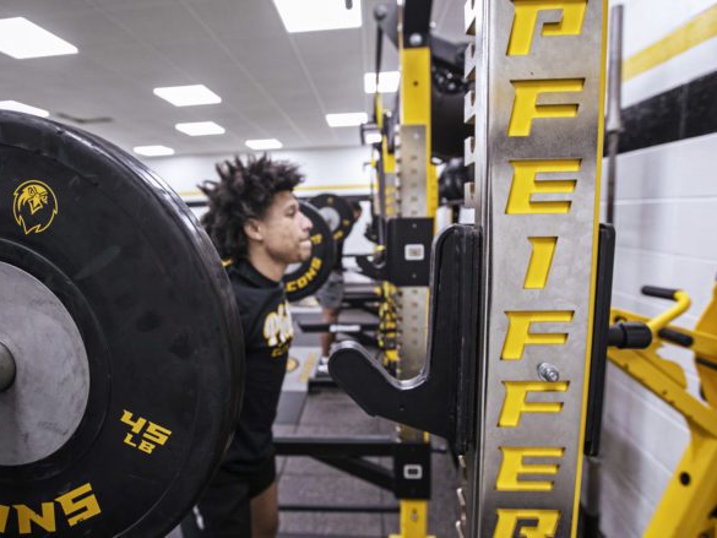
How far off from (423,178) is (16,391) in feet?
5.01

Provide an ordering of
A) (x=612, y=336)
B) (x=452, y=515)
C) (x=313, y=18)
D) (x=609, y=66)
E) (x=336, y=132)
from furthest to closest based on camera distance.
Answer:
(x=336, y=132) → (x=313, y=18) → (x=452, y=515) → (x=609, y=66) → (x=612, y=336)

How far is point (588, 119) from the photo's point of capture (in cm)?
43

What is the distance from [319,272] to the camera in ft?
11.2

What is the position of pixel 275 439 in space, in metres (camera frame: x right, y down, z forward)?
(-0.36, 0.74, 1.78)

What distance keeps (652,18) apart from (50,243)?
1.98m

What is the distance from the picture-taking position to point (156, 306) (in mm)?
456

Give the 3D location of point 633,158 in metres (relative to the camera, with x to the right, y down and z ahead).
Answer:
(1.06, -0.43, 1.71)

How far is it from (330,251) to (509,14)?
301cm

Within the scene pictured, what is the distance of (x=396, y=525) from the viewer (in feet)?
7.02

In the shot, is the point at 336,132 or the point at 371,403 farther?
the point at 336,132

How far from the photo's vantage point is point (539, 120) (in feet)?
1.41

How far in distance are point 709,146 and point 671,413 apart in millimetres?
869

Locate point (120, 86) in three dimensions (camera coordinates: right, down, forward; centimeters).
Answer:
(-260, -199, 435)

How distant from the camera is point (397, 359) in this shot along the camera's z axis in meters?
1.88

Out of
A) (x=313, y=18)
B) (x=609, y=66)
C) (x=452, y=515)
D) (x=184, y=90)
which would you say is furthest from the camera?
(x=184, y=90)

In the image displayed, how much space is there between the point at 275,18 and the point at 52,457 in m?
3.56

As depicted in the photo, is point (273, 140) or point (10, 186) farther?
point (273, 140)

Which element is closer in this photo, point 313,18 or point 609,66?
point 609,66

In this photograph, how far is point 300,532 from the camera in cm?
202

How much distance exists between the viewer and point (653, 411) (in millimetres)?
1583

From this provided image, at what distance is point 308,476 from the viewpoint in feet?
8.17

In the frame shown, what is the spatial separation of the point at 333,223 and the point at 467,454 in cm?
488
